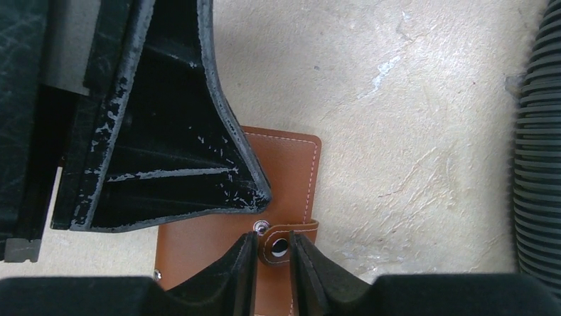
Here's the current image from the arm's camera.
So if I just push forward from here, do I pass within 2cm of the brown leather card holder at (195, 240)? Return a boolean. false
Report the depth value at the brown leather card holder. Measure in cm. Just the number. 16.9
